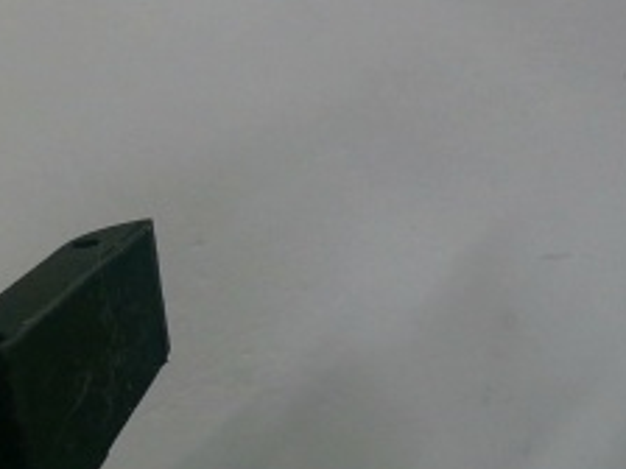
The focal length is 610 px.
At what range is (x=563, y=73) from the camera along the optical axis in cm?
19.4

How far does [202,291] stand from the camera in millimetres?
154

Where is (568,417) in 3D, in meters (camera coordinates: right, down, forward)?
(0.060, 0.043, 0.135)

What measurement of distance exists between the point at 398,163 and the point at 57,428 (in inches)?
4.80

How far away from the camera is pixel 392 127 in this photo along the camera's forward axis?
0.597ft

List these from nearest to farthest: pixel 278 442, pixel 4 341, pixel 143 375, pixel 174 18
1. pixel 4 341
2. pixel 143 375
3. pixel 278 442
4. pixel 174 18

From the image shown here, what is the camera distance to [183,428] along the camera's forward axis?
0.136 m

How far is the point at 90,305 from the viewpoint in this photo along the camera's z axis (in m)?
0.083

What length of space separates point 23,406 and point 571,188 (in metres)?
0.150

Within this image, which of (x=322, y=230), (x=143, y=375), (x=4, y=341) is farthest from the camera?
(x=322, y=230)

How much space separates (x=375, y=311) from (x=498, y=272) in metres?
0.035

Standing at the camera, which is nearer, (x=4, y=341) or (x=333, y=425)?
(x=4, y=341)

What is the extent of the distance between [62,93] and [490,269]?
133mm

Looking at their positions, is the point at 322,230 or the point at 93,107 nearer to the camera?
the point at 322,230

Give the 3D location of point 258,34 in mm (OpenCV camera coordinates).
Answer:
(-17, -64, 202)

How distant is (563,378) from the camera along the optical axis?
0.458ft

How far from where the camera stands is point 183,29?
203mm

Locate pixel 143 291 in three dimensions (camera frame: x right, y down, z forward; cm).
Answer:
(-2.6, 0.9, 9.7)

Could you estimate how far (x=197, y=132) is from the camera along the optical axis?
180 mm

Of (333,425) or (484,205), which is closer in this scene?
(333,425)

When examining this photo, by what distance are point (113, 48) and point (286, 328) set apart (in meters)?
0.109

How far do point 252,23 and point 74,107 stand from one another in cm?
6.2

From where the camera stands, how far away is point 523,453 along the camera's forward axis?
13.1 cm
